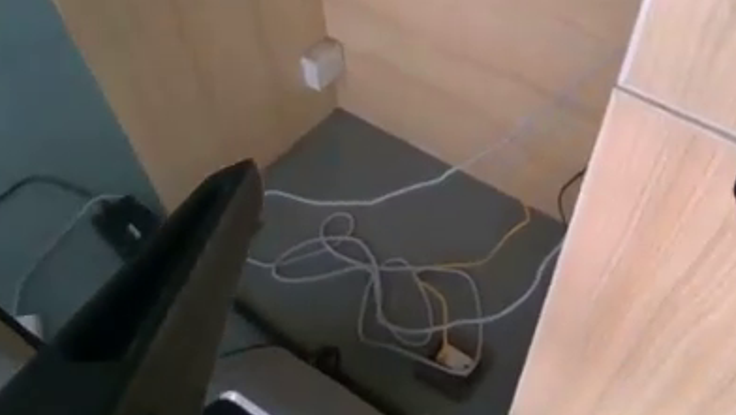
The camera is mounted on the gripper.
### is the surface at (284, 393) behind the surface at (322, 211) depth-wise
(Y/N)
N

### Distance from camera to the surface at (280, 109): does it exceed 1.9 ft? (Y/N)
Y

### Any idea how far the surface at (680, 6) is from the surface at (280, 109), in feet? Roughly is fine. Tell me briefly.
Estimated: 4 ft.

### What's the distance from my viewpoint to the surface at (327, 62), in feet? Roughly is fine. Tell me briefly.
Around 5 ft.

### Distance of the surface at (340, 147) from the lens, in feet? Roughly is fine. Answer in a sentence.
It's roughly 5 ft from the lens.

